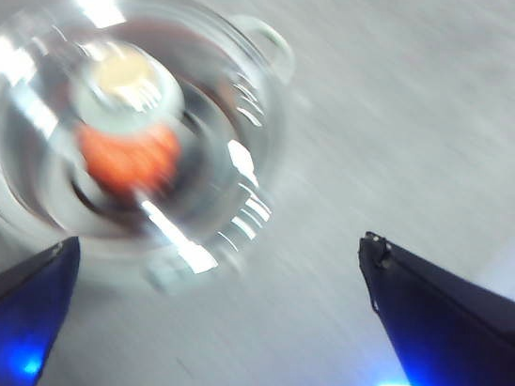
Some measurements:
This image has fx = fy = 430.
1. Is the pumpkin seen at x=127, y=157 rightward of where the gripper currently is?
No
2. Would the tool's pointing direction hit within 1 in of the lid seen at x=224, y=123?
No
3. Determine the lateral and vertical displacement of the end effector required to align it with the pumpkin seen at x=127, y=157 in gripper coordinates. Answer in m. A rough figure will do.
Left 0.07 m, down 0.04 m
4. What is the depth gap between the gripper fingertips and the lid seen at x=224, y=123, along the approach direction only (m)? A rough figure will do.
About 0.30 m
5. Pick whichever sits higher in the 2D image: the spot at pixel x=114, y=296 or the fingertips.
The fingertips
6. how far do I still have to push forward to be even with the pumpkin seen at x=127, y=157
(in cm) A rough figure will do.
About 20 cm
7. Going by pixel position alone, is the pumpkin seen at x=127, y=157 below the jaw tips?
No
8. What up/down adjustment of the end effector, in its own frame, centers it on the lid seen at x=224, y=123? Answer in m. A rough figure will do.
Down 0.04 m
